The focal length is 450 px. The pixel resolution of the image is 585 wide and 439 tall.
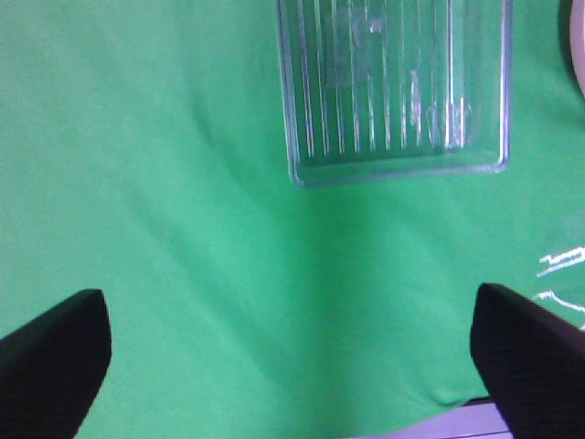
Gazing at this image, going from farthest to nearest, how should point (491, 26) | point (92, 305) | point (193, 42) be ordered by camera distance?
point (193, 42), point (491, 26), point (92, 305)

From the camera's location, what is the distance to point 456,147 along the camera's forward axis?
319 millimetres

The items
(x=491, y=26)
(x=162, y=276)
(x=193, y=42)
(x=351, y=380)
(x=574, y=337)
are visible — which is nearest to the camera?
(x=574, y=337)

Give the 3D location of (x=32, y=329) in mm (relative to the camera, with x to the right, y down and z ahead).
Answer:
(-53, 27, 94)

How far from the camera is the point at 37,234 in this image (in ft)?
1.043

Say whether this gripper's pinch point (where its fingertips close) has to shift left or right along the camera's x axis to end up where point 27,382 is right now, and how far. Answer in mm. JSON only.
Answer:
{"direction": "left", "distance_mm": 49}

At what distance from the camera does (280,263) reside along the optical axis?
1.086 ft

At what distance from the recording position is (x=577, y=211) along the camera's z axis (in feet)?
1.100

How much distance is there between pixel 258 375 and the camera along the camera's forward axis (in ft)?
1.138

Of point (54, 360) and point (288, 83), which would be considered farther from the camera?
point (288, 83)

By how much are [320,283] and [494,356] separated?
0.747ft

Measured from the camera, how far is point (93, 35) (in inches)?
11.58

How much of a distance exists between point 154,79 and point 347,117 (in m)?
0.133

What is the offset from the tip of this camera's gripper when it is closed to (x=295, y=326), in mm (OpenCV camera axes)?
(4, 64, 220)

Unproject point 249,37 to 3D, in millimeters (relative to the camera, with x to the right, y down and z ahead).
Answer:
(-27, -107, 299)

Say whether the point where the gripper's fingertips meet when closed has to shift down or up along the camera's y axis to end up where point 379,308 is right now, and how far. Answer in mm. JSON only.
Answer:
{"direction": "down", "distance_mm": 51}

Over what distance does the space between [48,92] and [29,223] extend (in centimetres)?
9.1

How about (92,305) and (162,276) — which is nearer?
(92,305)

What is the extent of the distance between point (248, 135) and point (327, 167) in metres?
0.060

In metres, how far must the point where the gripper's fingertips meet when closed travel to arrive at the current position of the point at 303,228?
0.207

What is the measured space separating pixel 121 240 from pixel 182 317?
72 mm

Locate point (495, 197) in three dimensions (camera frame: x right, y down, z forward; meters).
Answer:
(0.149, -0.002, 0.330)

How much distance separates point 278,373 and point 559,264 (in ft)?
0.749

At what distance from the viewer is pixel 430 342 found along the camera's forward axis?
0.349m

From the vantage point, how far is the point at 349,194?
0.324m

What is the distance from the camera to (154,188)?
31.6 cm

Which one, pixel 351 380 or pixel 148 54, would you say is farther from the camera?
pixel 351 380
